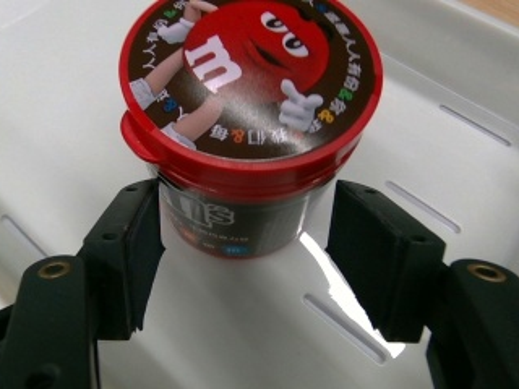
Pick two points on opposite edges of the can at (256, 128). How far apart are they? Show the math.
True size ≈ 5.8 cm
Opposite edges: (120, 128), (362, 128)
Apparent size = 362 - 120 = 242 px
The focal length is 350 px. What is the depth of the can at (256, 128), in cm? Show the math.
Depth = focal length * true size / apparent size = 350 * 5.8 / 242 = 8.4 cm
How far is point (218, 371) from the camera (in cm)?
12.3
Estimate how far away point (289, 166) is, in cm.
8.4
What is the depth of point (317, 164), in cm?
8.6
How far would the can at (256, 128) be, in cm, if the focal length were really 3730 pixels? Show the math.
Depth = focal length * true size / apparent size = 3730 * 5.8 / 242 = 89.4 cm
